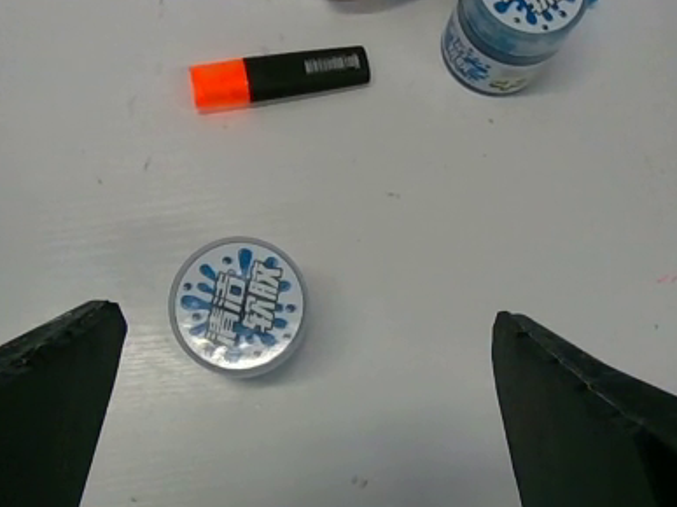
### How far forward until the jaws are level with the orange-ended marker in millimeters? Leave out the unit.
237

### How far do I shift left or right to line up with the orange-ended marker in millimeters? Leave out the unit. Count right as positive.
-48

